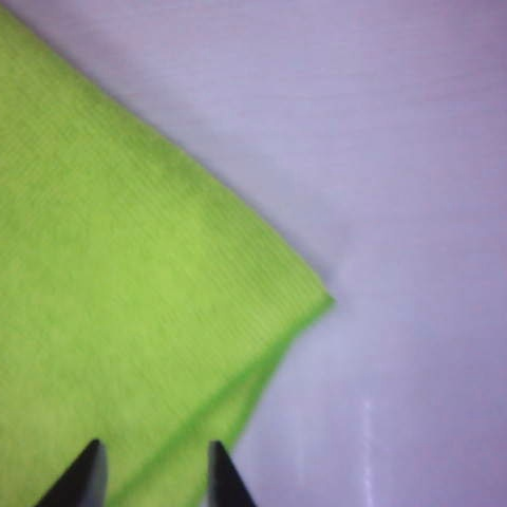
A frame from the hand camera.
Operator: how far till the fingertips are even with the rag at (48, 275)
Give it in m. A rough figure will do. Leave out the unit.
Robot: 0.07
Operator: Would the gripper have to move left or right to meet the rag at (48, 275)?
Robot: left
